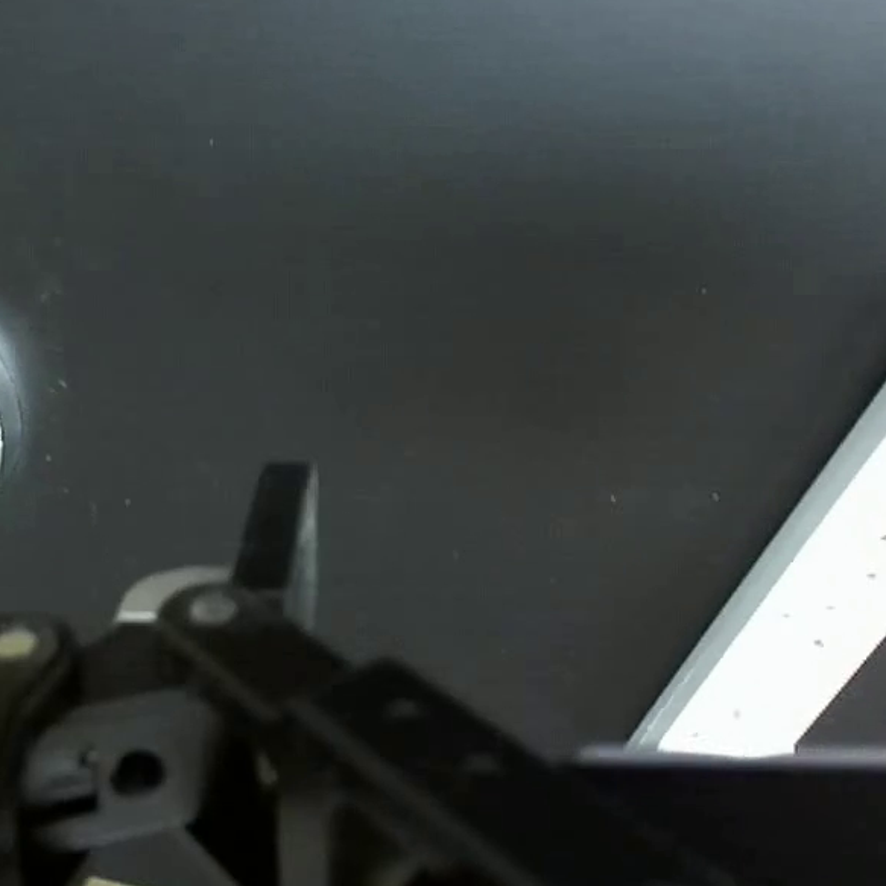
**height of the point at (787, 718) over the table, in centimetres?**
~3.7 cm

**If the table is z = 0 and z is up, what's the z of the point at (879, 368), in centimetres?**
~0.0 cm

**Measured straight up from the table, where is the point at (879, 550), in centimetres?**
~2.6 cm

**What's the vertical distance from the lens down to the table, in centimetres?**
~45.5 cm

